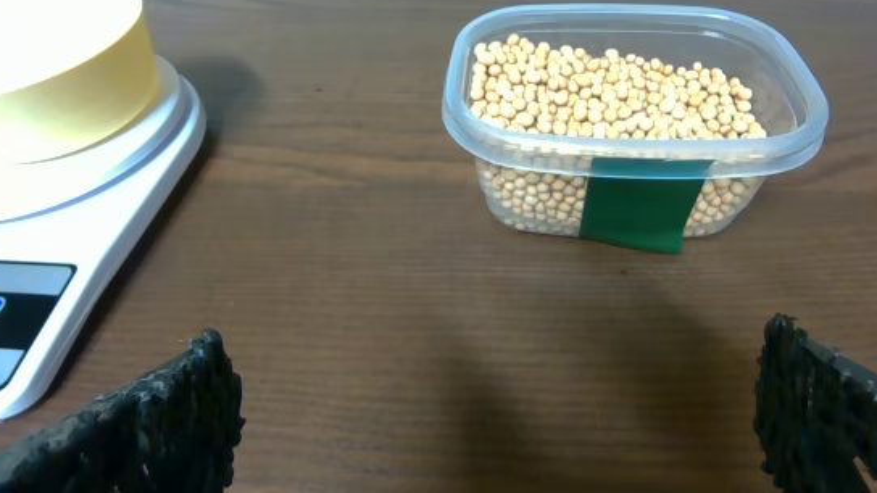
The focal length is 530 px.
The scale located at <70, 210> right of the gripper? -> no
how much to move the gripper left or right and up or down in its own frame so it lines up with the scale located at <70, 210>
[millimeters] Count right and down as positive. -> [-199, 36]
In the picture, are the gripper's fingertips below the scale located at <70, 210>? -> yes
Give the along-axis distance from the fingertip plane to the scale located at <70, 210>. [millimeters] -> 149
